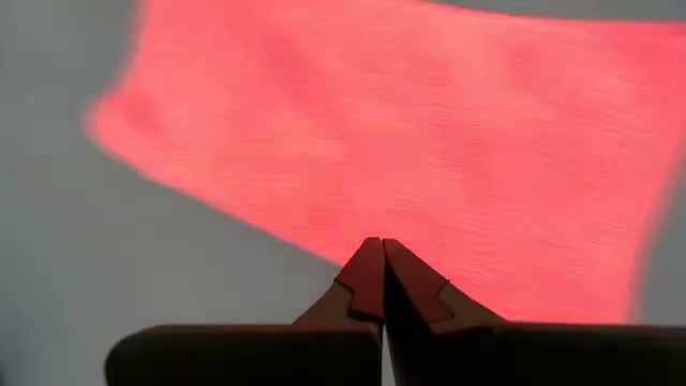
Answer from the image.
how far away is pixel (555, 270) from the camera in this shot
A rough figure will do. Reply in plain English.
Somewhere near 18 centimeters.
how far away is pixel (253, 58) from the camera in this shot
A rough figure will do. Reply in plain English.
Somewhere near 24 centimeters.
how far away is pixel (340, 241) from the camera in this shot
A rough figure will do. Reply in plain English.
Somewhere near 21 centimeters.
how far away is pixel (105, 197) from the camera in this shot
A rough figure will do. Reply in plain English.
Somewhere near 27 centimeters.
